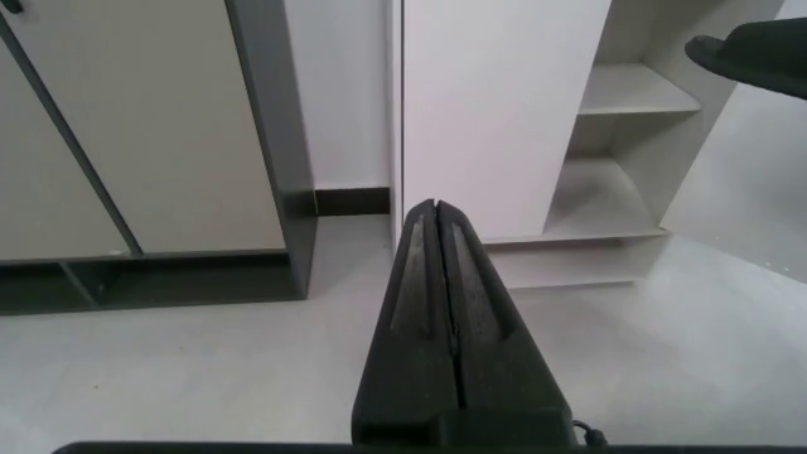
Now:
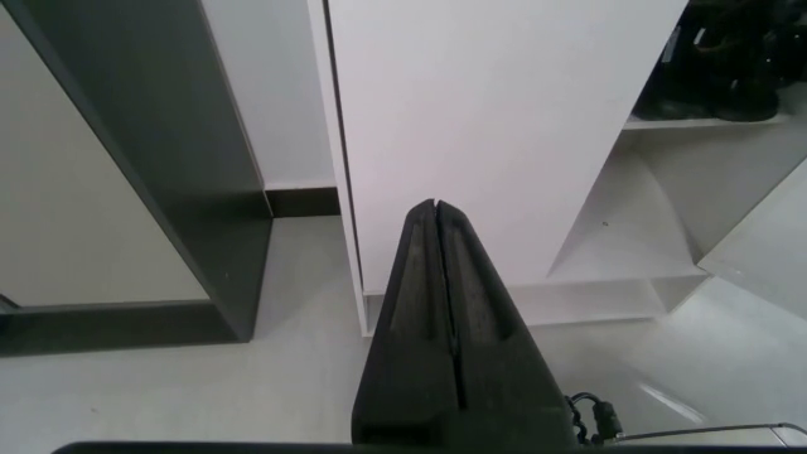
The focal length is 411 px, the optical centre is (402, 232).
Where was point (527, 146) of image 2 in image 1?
[520, 116]
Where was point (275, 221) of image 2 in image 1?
[319, 219]
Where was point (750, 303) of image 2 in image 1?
[713, 273]
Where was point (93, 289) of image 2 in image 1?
[202, 236]
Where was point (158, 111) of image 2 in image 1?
[270, 100]
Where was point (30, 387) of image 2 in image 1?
[130, 332]
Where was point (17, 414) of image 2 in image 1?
[121, 349]
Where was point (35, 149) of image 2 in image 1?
[206, 112]
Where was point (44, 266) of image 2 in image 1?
[175, 212]
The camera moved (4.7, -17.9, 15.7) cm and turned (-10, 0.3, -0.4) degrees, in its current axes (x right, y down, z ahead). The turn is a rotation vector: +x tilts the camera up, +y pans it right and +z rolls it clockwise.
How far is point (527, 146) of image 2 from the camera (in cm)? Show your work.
Match in image 1: (520, 116)
Lens distortion: small
Without the rotation = (520, 116) rotated by (10, -0.3, 0.4) degrees = (527, 35)
Disparity in y = 35 - 146 = -111 px
Pixels from centre = 35 - 232 = -197 px
Depth = (focal length · move down - pixels from centre · move ahead) / disparity = (411 · (-17.9) - (-197) · 15.7) / (-111) = (-7356.9 - (-3092.9)) / (-111) = -4264 / (-111) = 38.4 cm
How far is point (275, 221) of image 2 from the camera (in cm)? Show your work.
Match in image 1: (319, 219)
Lens distortion: small
Without the rotation = (319, 219) rotated by (10, -0.3, 0.4) degrees = (315, 145)
Disparity in y = 145 - 221 = -76 px
Pixels from centre = 145 - 232 = -87 px
Depth = (focal length · move down - pixels from centre · move ahead) / disparity = (411 · (-17.9) - (-87) · 15.7) / (-76) = (-7356.9 - (-1365.9)) / (-76) = -5991 / (-76) = 78.8 cm
